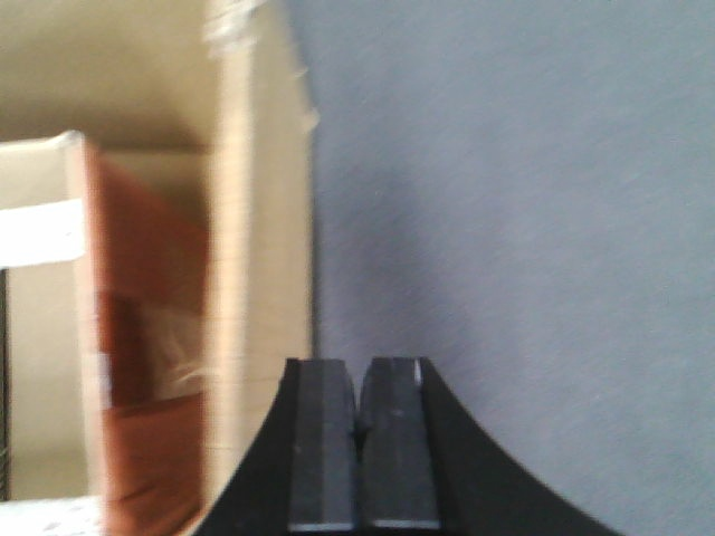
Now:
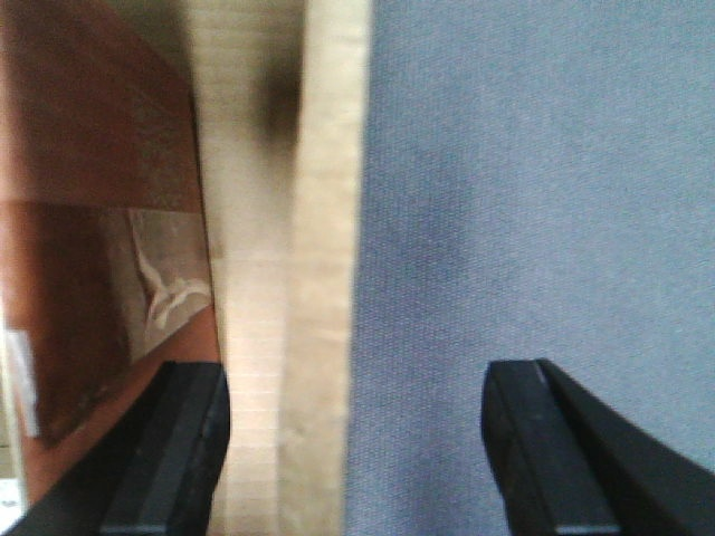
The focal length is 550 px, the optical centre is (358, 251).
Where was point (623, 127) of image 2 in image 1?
[527, 240]
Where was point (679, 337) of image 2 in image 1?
[597, 403]
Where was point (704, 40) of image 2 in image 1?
[581, 175]
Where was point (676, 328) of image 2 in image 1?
[593, 396]
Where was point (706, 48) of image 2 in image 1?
[583, 180]
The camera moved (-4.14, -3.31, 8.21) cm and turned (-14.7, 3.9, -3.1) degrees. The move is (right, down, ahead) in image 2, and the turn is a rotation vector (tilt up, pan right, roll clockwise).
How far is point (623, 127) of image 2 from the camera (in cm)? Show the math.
Match in image 1: (527, 240)
Lens distortion: small
Without the rotation = (527, 240) rotated by (14.7, -3.9, 3.1) degrees = (496, 105)
Parallax in x = 496 - 623 = -127 px
Pixels from centre = 496 - 358 = 138 px
Depth = (focal length * move right - pixels from centre * move ahead) / parallax = (550 * (-4.14) - 138 * 8.21) / (-127) = (-2277 - 1132.98) / (-127) = -3409.98 / (-127) = 26.9 cm
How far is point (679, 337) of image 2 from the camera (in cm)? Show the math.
Match in image 1: (597, 403)
Lens distortion: small
Without the rotation = (597, 403) rotated by (14.7, -3.9, 3.1) degrees = (541, 267)
Parallax in x = 541 - 679 = -138 px
Pixels from centre = 541 - 358 = 183 px
Depth = (focal length * move right - pixels from centre * move ahead) / parallax = (550 * (-4.14) - 183 * 8.21) / (-138) = (-2277 - 1502.43) / (-138) = -3779.43 / (-138) = 27.4 cm
